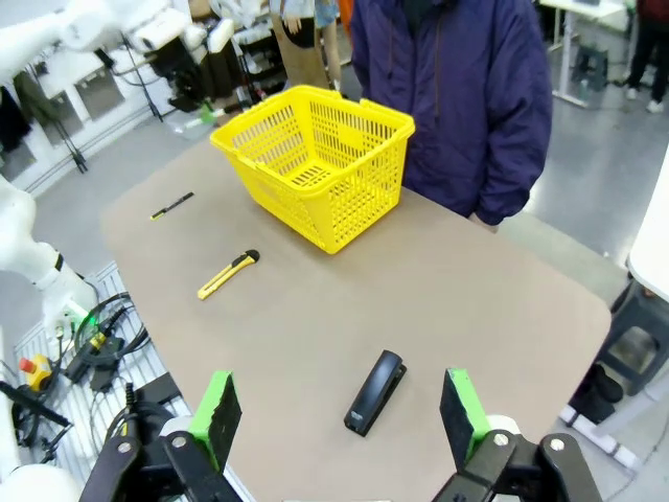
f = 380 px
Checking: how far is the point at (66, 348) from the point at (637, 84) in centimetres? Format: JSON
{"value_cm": 451.0}
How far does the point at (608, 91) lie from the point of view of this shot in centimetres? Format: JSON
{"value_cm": 269.9}
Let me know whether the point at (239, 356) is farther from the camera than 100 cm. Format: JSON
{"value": false}
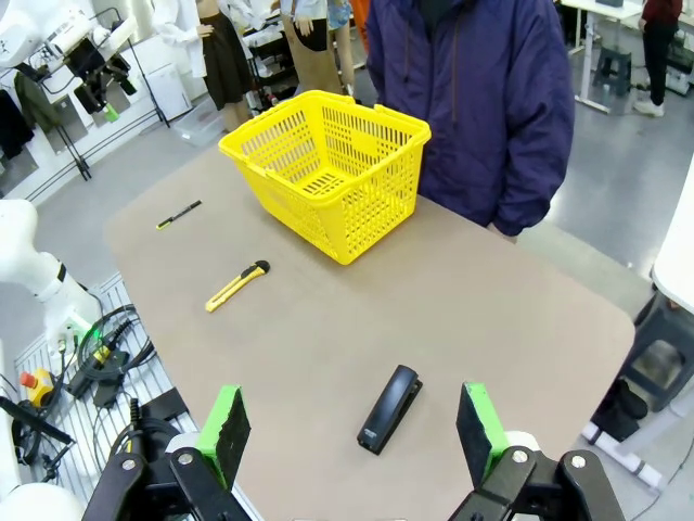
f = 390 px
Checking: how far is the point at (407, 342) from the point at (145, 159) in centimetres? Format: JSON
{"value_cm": 357.2}
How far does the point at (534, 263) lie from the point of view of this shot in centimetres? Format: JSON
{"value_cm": 63.0}
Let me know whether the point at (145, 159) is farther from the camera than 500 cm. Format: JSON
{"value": false}
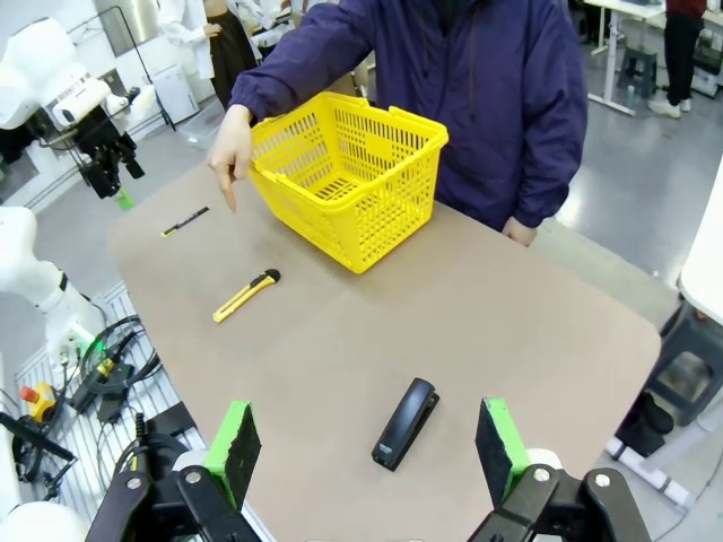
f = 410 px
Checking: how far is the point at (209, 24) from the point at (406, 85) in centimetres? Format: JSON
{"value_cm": 186.9}
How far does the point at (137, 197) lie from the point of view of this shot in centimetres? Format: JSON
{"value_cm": 295.3}
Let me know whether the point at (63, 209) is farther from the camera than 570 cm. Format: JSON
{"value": false}
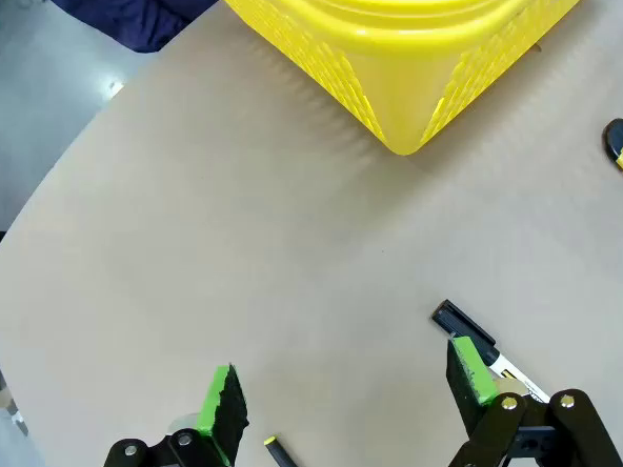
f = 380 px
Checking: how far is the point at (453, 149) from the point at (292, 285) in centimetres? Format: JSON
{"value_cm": 14.2}
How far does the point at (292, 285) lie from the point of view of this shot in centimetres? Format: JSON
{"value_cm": 25.2}
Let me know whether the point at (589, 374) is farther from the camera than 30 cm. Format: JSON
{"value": false}
